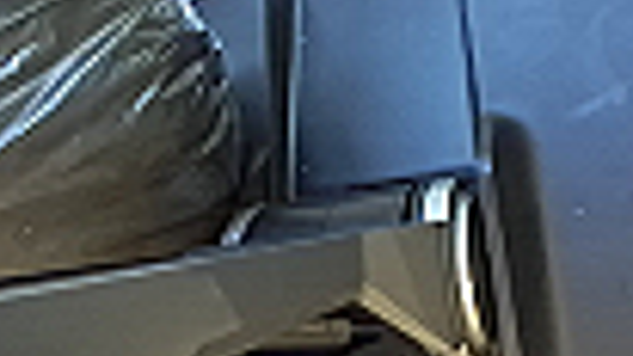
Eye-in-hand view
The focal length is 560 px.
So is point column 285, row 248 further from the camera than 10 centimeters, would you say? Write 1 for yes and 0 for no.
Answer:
1
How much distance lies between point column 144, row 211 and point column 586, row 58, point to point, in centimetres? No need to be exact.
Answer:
about 32 centimeters
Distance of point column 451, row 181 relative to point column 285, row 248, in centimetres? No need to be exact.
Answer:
about 18 centimeters
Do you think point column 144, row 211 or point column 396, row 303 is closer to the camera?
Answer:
point column 396, row 303
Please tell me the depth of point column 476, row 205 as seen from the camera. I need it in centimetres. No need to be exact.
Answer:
about 35 centimeters
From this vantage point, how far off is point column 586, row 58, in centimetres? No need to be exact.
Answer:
about 38 centimeters
